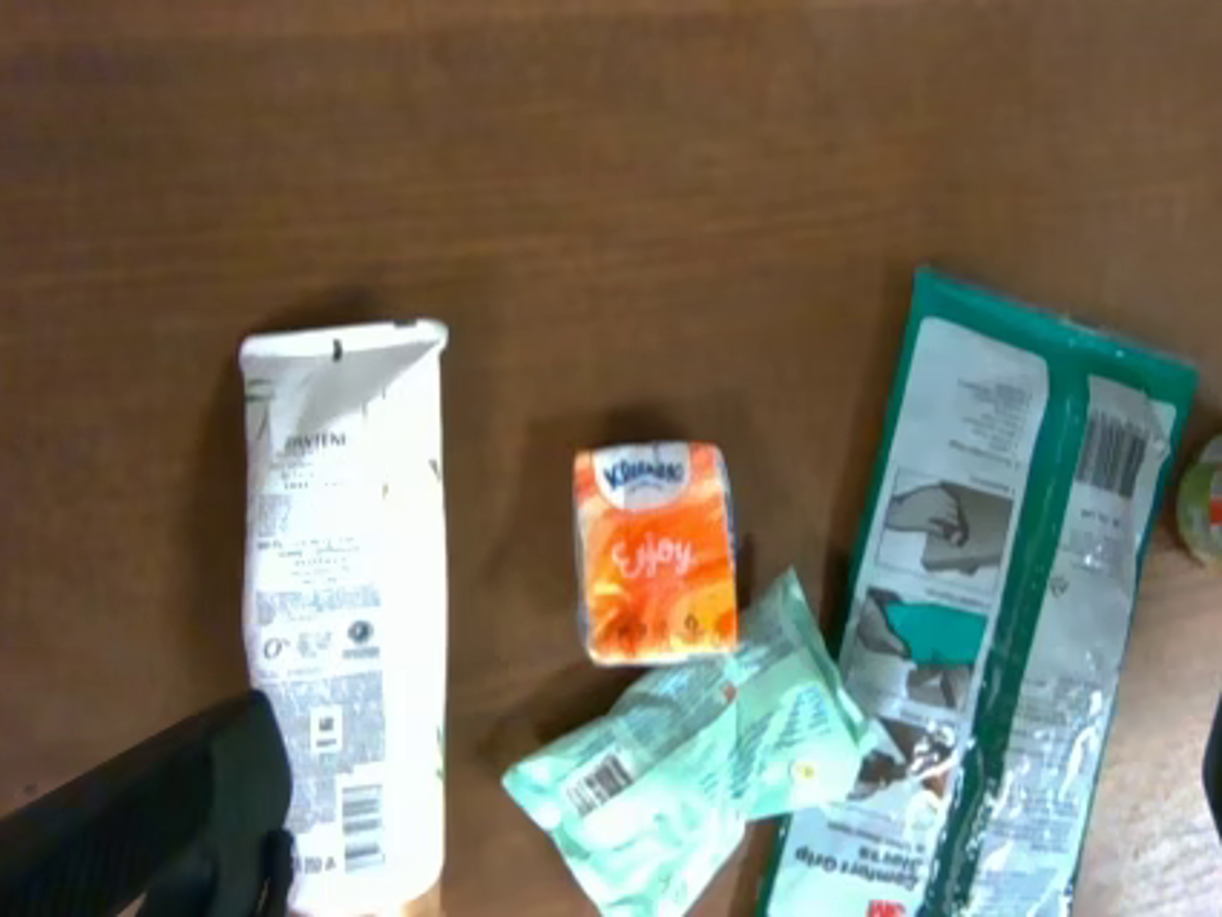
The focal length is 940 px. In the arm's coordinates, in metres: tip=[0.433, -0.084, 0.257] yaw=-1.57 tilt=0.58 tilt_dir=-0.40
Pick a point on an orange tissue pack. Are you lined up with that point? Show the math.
Orange tissue pack: pixel (651, 490)
Where the gripper would land: (580, 547)
Offset right in the image: about 0.025 m
Offset up in the image: about 0.020 m
Image right, in the arm's axes = (cos(yaw), sin(yaw)) = (cos(-1.57), sin(-1.57)) = (0.001, -1.000)
Image up, in the arm's axes = (-sin(yaw), cos(yaw)) = (1.000, 0.001)
Move = offset right * image right + offset up * image up = 0.025 * (0.001, -1.000) + 0.020 * (1.000, 0.001) = (0.020, -0.025) m
New position = tip + move = (0.433, -0.084) + (0.020, -0.025) = (0.453, -0.109) m
Distance to move = sqrt(0.020^2 + (-0.025)^2) = 0.032 m
Lined up (within 0.02 m)? 0.032 >= 0.02, so no
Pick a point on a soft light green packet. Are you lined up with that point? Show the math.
Soft light green packet: pixel (728, 745)
Where the gripper would land: (580, 547)
Offset right in the image: about 0.053 m
Offset up in the image: about -0.070 m
Image right, in the arm's axes = (cos(yaw), sin(yaw)) = (cos(-1.57), sin(-1.57)) = (0.001, -1.000)
Image up, in the arm's axes = (-sin(yaw), cos(yaw)) = (1.000, 0.001)
Move = offset right * image right + offset up * image up = 0.053 * (0.001, -1.000) + (-0.070) * (1.000, 0.001) = (-0.070, -0.053) m
New position = tip + move = (0.433, -0.084) + (-0.070, -0.053) = (0.363, -0.137) m
Distance to move = sqrt((-0.070)^2 + (-0.053)^2) = 0.088 m
Lined up (within 0.02 m)? 0.088 >= 0.02, so no
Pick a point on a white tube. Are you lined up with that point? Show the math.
White tube: pixel (343, 389)
Where the gripper would land: (580, 547)
Offset right in the image: about -0.079 m
Offset up in the image: about 0.052 m
Image right, in the arm's axes = (cos(yaw), sin(yaw)) = (cos(-1.57), sin(-1.57)) = (0.001, -1.000)
Image up, in the arm's axes = (-sin(yaw), cos(yaw)) = (1.000, 0.001)
Move = offset right * image right + offset up * image up = -0.079 * (0.001, -1.000) + 0.052 * (1.000, 0.001) = (0.052, 0.079) m
New position = tip + move = (0.433, -0.084) + (0.052, 0.079) = (0.485, -0.005) m
Distance to move = sqrt(0.052^2 + 0.079^2) = 0.095 m
Lined up (within 0.02 m)? 0.095 >= 0.02, so no
